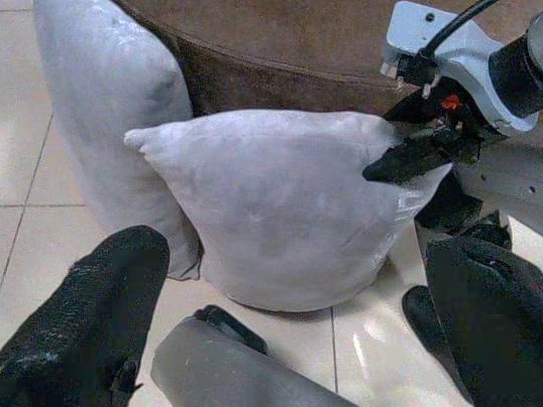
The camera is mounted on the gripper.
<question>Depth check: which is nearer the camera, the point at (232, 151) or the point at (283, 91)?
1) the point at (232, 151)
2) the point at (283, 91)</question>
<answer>1) the point at (232, 151)</answer>
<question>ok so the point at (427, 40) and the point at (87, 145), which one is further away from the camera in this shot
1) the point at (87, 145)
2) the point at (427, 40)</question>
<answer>1) the point at (87, 145)</answer>
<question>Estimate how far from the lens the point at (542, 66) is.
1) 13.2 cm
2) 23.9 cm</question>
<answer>2) 23.9 cm</answer>
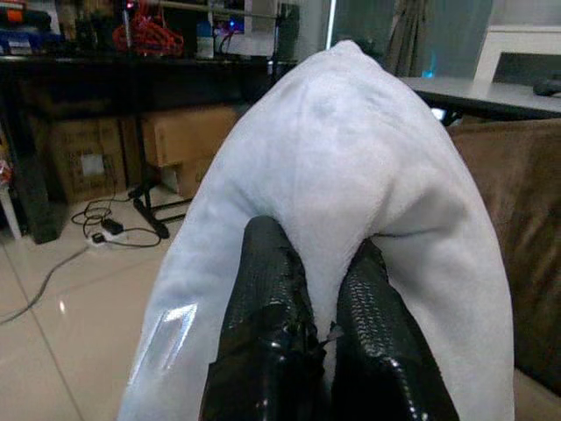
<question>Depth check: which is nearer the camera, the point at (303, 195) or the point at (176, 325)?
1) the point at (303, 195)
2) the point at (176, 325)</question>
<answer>1) the point at (303, 195)</answer>
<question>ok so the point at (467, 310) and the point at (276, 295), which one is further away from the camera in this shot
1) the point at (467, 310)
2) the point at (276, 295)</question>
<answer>1) the point at (467, 310)</answer>
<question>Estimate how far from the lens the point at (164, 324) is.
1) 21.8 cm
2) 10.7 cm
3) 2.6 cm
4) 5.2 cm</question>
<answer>2) 10.7 cm</answer>
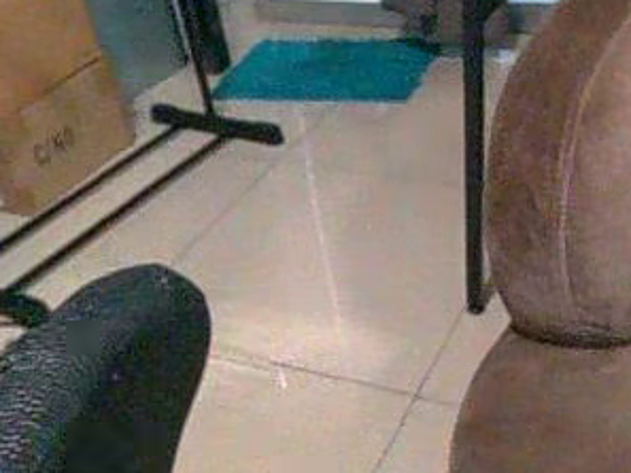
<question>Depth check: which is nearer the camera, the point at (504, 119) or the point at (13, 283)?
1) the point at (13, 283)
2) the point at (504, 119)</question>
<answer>2) the point at (504, 119)</answer>
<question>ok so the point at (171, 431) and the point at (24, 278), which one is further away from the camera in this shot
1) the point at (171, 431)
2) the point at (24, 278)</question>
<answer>2) the point at (24, 278)</answer>
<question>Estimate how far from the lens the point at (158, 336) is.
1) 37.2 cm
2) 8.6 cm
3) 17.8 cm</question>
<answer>2) 8.6 cm</answer>
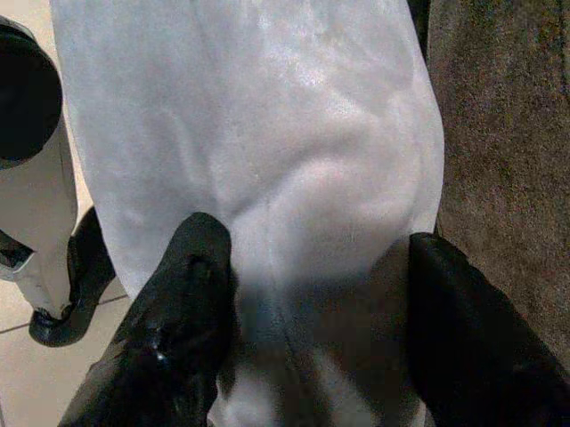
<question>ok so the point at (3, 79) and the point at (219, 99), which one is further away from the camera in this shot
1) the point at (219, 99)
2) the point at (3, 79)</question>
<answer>2) the point at (3, 79)</answer>
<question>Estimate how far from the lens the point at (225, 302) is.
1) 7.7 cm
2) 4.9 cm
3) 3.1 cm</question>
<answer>1) 7.7 cm</answer>
